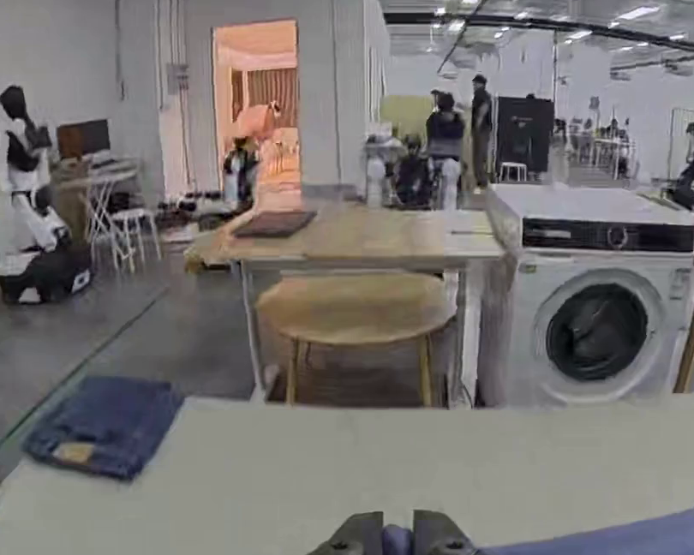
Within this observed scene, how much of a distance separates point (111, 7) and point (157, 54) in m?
0.921

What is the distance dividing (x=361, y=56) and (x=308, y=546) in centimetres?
595.2

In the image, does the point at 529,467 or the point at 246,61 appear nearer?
the point at 529,467

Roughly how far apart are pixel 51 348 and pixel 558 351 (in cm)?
263.3

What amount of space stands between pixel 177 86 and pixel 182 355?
448.4 centimetres

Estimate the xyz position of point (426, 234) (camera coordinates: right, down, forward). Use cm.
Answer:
(25.6, -14.2, 156.5)

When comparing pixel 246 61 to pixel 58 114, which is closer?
pixel 58 114

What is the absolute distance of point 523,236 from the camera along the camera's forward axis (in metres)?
1.291

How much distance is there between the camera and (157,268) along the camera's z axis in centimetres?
386.6

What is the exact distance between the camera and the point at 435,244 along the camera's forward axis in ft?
4.764

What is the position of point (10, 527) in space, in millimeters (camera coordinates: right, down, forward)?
(-543, 382, 591)

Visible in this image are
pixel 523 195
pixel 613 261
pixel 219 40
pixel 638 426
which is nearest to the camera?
pixel 638 426

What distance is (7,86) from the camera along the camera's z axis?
12.508 feet

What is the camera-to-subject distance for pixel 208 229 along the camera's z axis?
374.5 cm

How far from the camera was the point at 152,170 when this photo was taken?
18.192ft

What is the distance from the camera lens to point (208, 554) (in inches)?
23.04

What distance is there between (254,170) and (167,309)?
1.201m

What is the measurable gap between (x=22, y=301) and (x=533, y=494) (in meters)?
3.597

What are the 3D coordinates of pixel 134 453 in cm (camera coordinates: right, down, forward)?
(-36.9, 29.5, 75.2)

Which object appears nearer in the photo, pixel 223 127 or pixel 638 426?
pixel 638 426

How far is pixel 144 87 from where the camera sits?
5.260 meters

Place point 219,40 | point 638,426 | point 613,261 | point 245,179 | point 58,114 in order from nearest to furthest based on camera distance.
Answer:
point 638,426 < point 613,261 < point 245,179 < point 58,114 < point 219,40

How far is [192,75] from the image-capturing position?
19.275 ft
